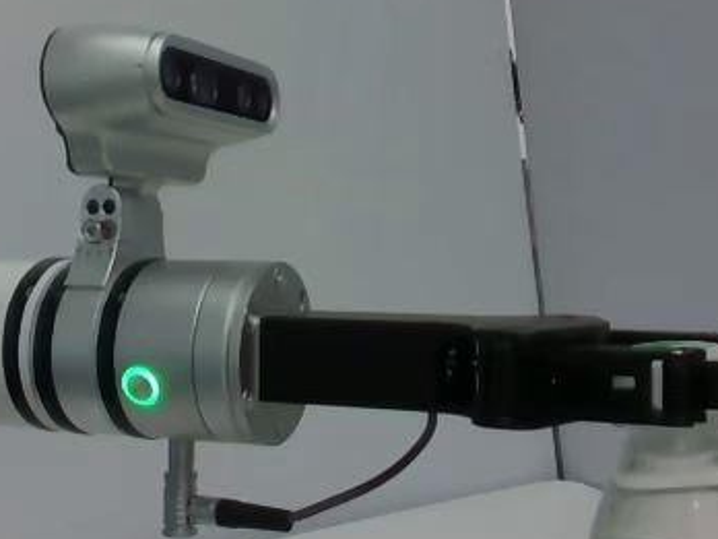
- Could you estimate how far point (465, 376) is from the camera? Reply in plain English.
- Around 345 millimetres.
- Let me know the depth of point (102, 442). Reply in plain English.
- Roughly 789 millimetres.
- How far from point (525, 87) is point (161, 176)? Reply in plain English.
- Somewhere around 506 millimetres.
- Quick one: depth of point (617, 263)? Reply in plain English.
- I'd say 796 millimetres.
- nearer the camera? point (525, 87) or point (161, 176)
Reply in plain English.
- It looks like point (161, 176) is nearer.
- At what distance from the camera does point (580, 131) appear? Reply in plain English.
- 811 millimetres.
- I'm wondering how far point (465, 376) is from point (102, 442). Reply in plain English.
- Estimated: 491 millimetres.
